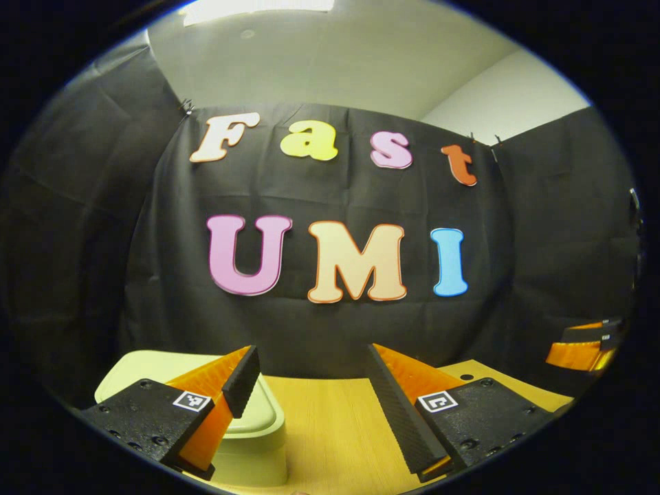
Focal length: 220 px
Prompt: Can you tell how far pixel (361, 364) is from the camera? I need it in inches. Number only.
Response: 25.8

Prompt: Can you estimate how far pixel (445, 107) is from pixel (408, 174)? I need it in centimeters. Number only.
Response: 132.8

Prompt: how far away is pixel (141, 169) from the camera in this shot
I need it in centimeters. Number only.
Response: 55.6

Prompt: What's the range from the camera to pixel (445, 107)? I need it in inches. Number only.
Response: 50.3

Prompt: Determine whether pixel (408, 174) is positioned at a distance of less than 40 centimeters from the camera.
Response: No

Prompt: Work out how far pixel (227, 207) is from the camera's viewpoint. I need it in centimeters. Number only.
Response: 68.8

